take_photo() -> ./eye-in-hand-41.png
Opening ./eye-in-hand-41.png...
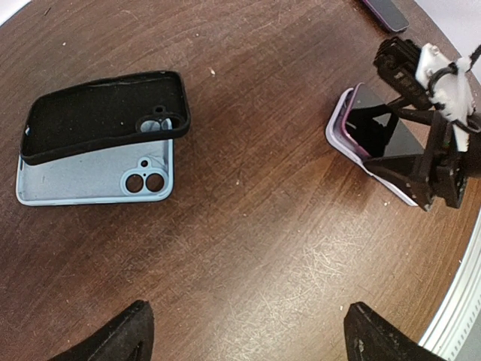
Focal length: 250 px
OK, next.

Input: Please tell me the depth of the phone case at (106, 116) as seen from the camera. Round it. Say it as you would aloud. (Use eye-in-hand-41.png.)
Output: nineteen centimetres
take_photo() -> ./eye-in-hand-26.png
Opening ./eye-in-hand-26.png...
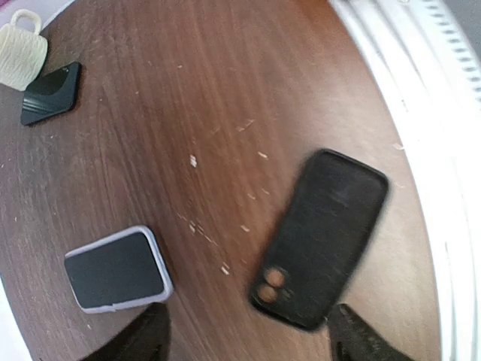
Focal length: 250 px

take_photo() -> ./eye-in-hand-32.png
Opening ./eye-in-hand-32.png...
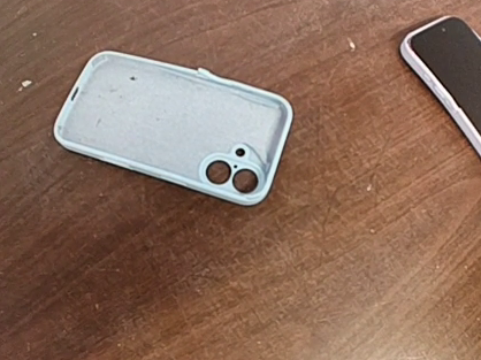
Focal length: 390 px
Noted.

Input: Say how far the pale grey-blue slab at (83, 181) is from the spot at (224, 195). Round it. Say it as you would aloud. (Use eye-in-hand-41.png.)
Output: twelve centimetres
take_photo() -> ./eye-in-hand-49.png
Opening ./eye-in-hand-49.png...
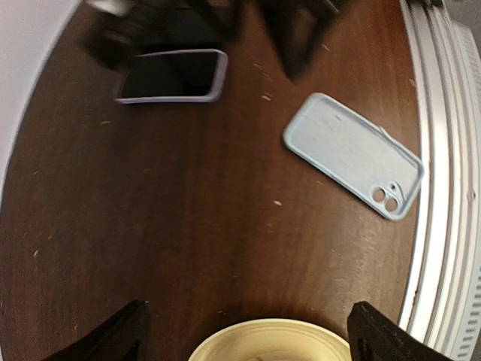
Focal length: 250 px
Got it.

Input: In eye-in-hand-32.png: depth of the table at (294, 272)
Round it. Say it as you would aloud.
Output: twenty-three centimetres
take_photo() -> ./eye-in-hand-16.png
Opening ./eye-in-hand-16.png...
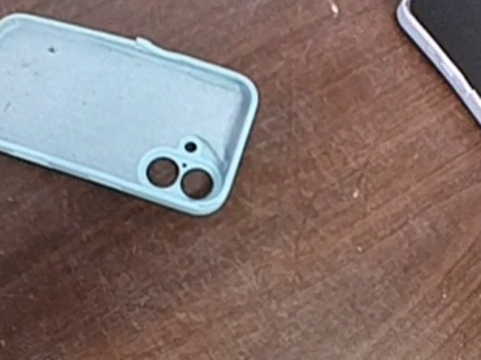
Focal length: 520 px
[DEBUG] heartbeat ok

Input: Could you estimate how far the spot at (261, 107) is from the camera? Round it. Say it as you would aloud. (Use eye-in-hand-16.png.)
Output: twenty-seven centimetres
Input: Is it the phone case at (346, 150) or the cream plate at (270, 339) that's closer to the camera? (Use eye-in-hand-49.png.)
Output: the cream plate
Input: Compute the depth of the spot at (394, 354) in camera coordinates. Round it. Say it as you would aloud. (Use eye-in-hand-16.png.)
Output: twenty-four centimetres
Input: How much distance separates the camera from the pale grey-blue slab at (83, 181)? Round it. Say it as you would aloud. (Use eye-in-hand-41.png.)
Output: nineteen centimetres
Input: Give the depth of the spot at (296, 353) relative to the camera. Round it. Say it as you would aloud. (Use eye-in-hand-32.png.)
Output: twenty-one centimetres
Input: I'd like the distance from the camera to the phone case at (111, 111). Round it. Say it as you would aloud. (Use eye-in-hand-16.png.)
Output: twenty-six centimetres
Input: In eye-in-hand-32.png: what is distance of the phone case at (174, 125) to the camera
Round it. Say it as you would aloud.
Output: twenty-five centimetres
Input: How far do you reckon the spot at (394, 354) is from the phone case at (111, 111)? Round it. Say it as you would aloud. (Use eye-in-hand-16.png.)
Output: nineteen centimetres
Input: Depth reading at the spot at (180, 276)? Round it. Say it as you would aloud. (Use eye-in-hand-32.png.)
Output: twenty-three centimetres
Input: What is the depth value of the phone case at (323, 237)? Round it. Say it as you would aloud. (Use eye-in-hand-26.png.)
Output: twenty centimetres
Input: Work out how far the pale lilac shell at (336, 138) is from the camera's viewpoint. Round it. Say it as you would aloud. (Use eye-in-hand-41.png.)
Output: twenty-four centimetres
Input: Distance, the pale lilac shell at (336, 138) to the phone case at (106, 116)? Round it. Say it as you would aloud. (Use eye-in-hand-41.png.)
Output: twenty-one centimetres
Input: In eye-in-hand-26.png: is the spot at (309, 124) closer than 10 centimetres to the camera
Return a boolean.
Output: false
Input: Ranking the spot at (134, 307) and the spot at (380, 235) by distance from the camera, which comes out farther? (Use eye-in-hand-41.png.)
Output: the spot at (380, 235)
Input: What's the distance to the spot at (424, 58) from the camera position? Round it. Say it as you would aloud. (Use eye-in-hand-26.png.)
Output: eighteen centimetres
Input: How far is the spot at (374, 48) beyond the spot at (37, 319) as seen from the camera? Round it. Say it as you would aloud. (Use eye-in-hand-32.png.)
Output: five centimetres
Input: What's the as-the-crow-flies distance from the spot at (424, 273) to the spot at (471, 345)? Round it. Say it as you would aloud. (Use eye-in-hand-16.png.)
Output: five centimetres
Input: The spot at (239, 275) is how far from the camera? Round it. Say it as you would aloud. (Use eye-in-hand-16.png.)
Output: twenty-five centimetres
